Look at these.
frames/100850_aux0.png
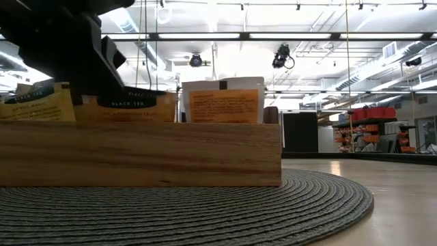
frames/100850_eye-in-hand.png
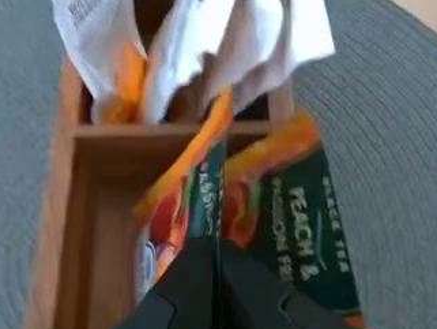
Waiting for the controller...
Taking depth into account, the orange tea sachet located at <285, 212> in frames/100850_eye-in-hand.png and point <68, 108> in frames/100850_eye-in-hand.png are 7.4 cm apart.
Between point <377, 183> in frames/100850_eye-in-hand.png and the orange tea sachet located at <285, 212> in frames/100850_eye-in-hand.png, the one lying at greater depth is point <377, 183> in frames/100850_eye-in-hand.png.
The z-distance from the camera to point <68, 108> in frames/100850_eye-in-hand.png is 13.7 cm.
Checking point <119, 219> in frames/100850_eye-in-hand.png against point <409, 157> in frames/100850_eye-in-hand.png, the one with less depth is point <119, 219> in frames/100850_eye-in-hand.png.
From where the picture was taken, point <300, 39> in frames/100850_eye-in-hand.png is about 11.8 cm away.
